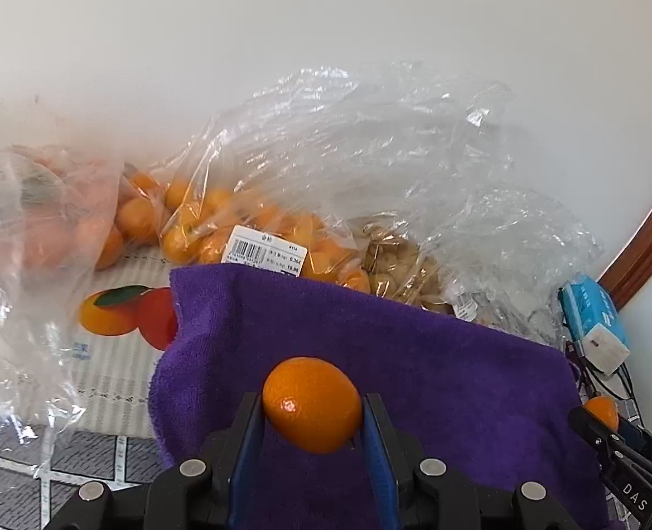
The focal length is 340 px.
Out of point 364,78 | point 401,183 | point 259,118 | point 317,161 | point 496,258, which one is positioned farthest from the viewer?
point 496,258

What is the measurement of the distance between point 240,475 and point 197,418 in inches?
3.09

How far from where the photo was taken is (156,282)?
0.229m

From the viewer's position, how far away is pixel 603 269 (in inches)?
19.40

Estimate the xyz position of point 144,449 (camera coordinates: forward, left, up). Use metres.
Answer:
(0.139, 0.093, -0.092)

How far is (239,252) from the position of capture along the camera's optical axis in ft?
0.776

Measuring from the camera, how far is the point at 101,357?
6.72 inches

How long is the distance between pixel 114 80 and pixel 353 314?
279 millimetres

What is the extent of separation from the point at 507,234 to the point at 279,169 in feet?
0.743

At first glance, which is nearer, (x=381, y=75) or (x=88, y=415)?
(x=88, y=415)

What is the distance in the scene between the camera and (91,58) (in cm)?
20.3

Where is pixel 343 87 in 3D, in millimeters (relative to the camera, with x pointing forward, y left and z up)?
(211, -13, 121)

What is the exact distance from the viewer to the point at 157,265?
0.240m

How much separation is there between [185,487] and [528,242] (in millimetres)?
361

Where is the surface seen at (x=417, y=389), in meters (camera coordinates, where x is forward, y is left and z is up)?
(0.229, -0.067, -0.088)

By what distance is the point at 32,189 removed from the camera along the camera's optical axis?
15.9 cm

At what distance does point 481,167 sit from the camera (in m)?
0.301

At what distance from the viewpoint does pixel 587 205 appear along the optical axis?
0.387 m

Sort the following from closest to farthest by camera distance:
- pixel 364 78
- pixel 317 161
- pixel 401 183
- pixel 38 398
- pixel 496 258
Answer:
1. pixel 38 398
2. pixel 364 78
3. pixel 317 161
4. pixel 401 183
5. pixel 496 258

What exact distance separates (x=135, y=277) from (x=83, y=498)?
0.658 feet

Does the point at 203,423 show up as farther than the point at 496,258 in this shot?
No

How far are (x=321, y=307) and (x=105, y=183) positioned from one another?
17.8 centimetres

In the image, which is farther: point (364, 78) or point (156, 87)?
point (156, 87)
